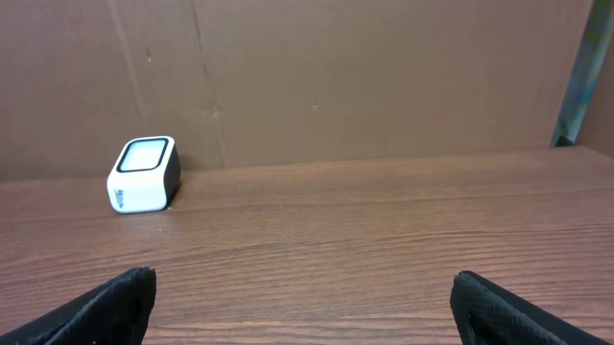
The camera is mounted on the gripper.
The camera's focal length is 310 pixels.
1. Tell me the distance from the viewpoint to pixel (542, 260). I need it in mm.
346
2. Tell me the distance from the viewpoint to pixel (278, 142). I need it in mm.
626
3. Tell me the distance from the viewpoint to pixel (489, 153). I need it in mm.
618
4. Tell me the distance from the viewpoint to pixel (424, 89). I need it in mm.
581
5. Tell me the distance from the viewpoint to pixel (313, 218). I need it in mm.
454
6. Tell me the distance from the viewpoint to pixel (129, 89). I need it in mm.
581
